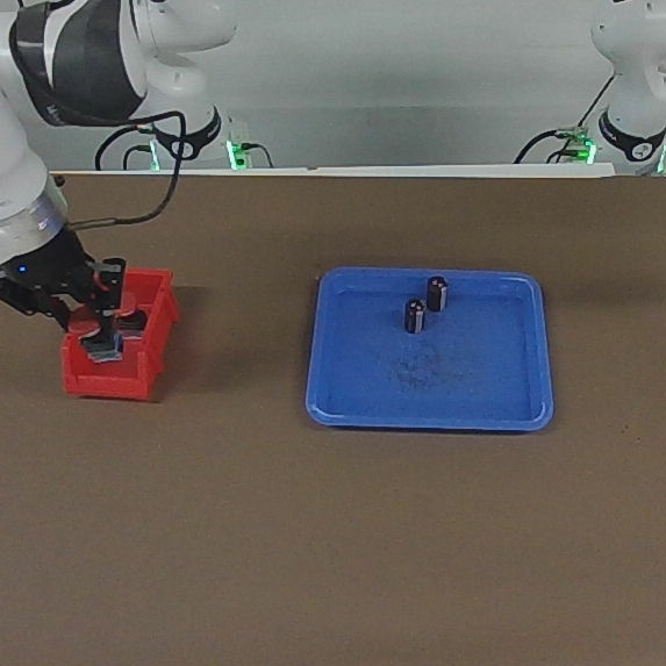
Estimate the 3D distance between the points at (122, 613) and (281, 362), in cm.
37.1
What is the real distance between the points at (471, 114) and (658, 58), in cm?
82.2
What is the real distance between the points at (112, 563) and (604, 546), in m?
0.60
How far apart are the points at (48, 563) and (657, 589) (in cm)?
73.0
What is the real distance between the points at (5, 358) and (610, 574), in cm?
87.2
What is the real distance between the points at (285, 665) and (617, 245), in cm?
78.5
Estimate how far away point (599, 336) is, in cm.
106.0
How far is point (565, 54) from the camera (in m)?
1.77
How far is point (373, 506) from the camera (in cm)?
90.4
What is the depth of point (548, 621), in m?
0.83
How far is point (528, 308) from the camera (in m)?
1.07
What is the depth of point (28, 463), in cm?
92.8
